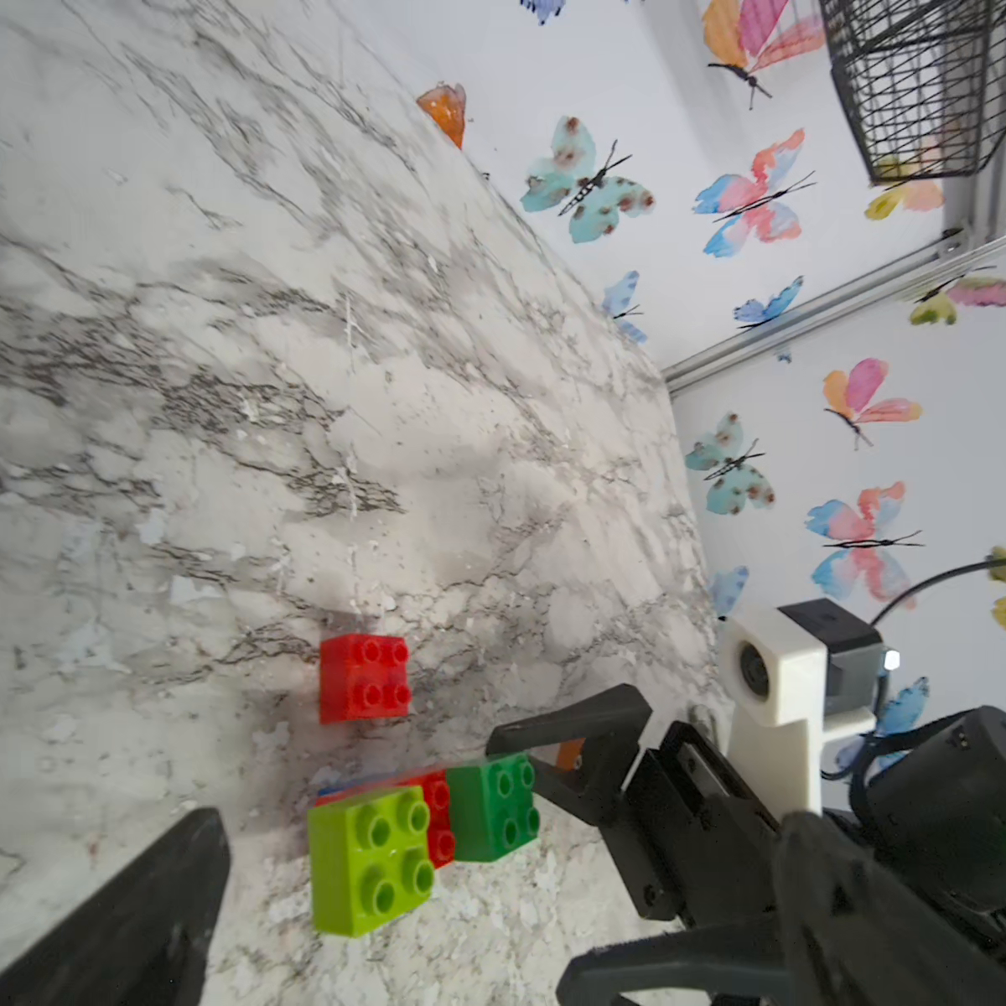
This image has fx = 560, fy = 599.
A grasp on the green brick at pixel (x=370, y=832) requires a jaw opening of about 1.4 inches.
The camera sees the green brick at pixel (x=370, y=832) at a depth of 6.5 inches.
